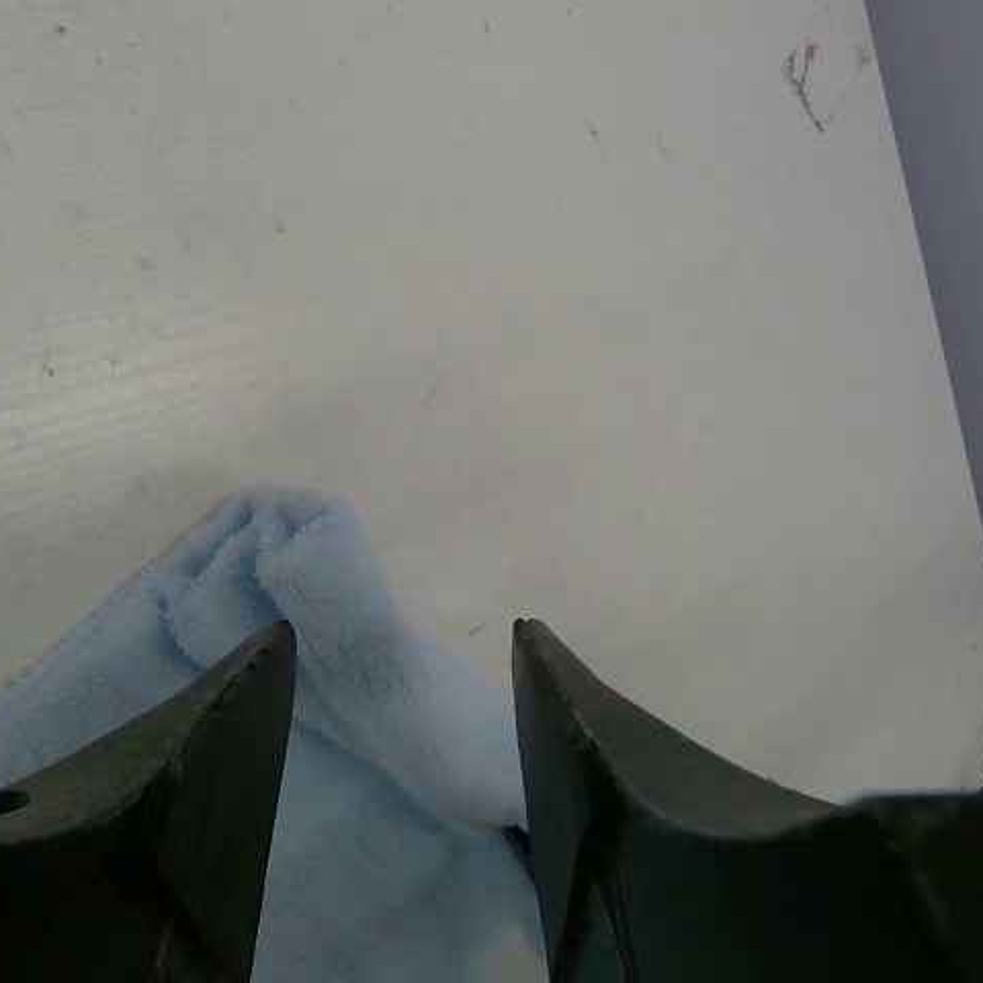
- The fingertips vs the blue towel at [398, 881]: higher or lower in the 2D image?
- Higher.
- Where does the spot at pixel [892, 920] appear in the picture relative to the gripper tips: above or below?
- Below.
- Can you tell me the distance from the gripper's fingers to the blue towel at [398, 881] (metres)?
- 0.135 meters.
